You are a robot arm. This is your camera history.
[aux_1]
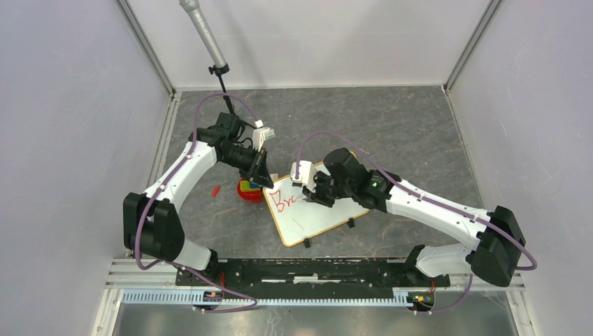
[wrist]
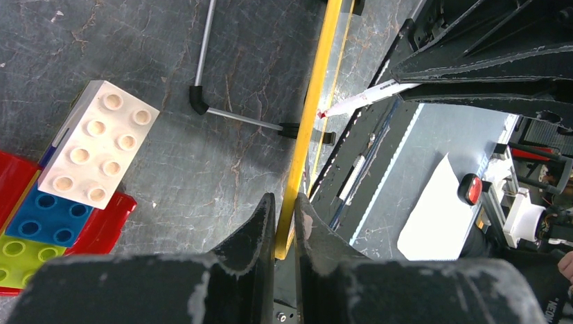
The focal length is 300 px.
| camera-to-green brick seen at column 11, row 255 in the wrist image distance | 16.3 cm |
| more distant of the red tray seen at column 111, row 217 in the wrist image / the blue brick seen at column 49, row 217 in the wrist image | the red tray |
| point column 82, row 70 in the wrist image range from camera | 20.9 cm |
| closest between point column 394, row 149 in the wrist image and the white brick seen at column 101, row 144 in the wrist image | the white brick seen at column 101, row 144 in the wrist image |
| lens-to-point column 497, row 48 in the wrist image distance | 15.4 cm |
